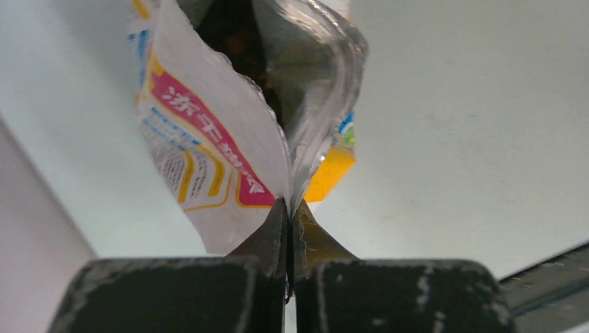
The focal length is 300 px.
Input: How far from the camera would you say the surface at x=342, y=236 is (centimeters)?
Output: 42.0 cm
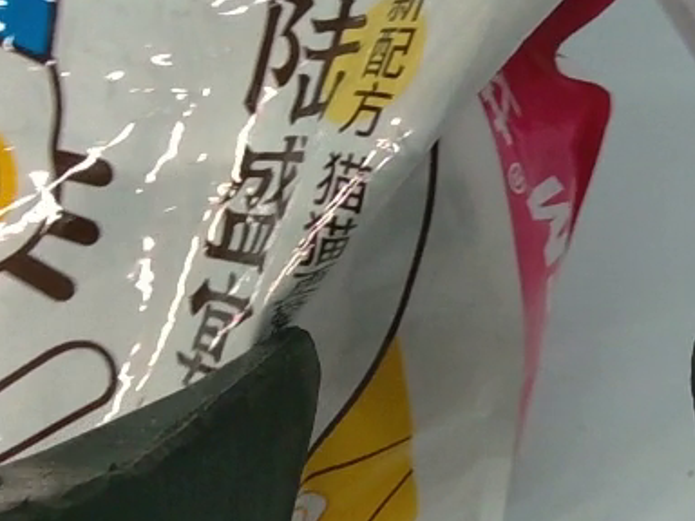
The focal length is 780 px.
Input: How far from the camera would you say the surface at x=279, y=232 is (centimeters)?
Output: 13.8 cm
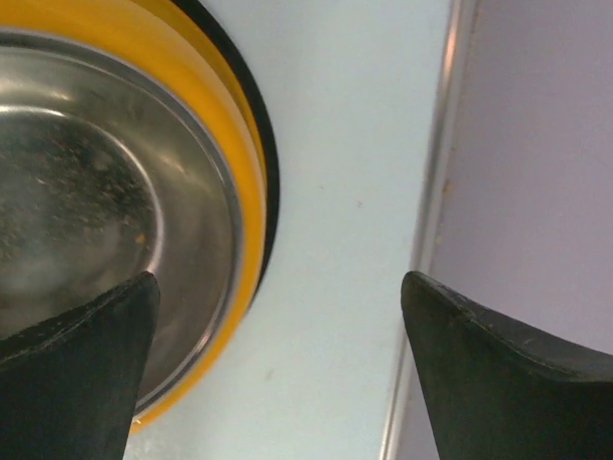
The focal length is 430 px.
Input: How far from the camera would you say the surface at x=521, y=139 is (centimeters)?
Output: 29.9 cm
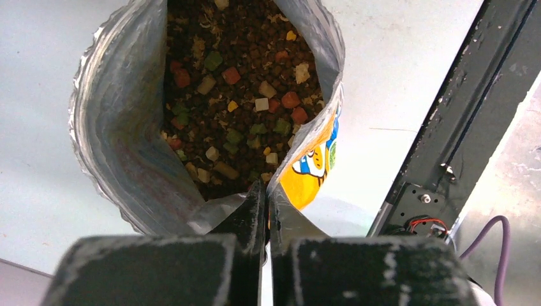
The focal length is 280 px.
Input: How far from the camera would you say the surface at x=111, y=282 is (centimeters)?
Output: 3.1 cm
